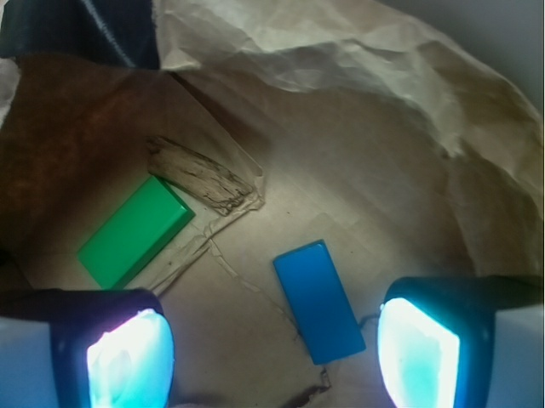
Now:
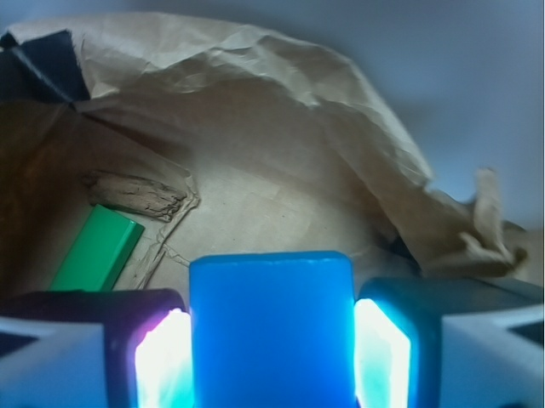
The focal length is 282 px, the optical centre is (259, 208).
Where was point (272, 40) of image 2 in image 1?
[441, 50]
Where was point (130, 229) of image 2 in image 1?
[179, 215]
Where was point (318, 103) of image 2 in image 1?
[463, 152]
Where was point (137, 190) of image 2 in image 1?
[200, 173]
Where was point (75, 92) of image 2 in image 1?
[141, 55]
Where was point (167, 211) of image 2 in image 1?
[226, 204]
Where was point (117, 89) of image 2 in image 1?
[199, 64]
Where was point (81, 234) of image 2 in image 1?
[128, 202]
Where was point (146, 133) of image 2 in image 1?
[227, 110]
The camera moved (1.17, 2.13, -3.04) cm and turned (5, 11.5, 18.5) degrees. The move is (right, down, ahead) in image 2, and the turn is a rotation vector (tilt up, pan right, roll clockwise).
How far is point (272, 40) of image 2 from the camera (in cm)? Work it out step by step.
Same point in image 1: (441, 50)
Lens distortion: too large to triangulate
Estimated depth ≈ 10.3 cm
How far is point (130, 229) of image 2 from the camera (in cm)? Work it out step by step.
Same point in image 1: (179, 215)
Lens distortion: small
Corrected for the turn = (179, 215) rotated by (-5, -11.5, -18.5) degrees = (124, 278)
Parallax in y = 278 - 229 = 49 px
Pixels from centre = 278 - 208 = 70 px
Depth = (focal length · move down - pixels from centre · move ahead) / parallax = (282 · 2.13 - 70 · (-3.04)) / 49 = (600.66 - (-212.8)) / 49 = 813.46 / 49 = 16.6 cm
